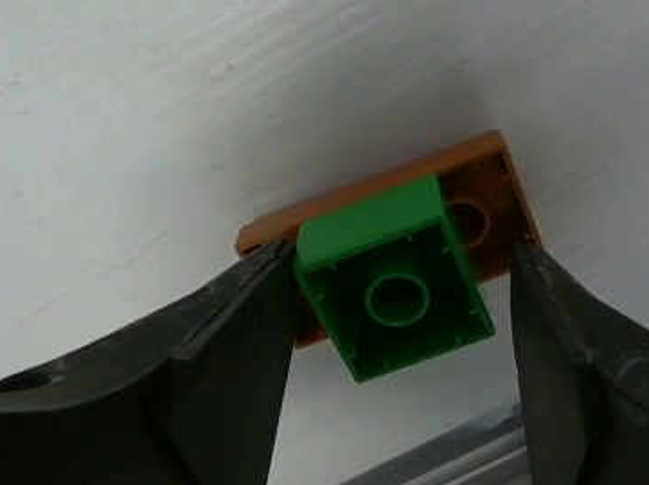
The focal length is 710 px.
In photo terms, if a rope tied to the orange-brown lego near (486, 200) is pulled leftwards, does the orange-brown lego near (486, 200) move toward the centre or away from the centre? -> Toward the centre
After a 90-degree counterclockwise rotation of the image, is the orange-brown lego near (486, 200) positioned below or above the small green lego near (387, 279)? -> Above
